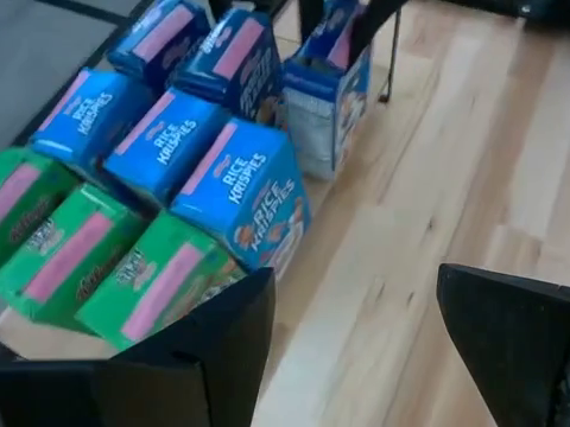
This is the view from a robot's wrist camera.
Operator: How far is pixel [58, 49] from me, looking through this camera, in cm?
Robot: about 192 cm
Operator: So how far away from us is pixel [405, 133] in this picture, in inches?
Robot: about 17 in
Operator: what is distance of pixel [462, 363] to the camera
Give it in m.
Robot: about 0.31 m
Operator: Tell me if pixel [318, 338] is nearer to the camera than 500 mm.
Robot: yes
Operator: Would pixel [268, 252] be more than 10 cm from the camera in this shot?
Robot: yes
